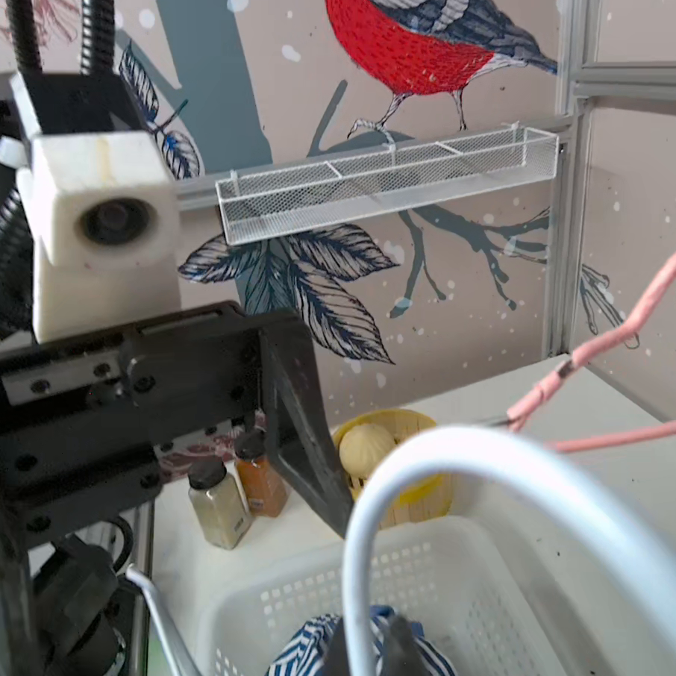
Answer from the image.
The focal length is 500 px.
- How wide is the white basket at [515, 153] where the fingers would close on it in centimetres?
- 8.9 centimeters.
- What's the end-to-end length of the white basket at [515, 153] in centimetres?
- 46.5 centimeters.
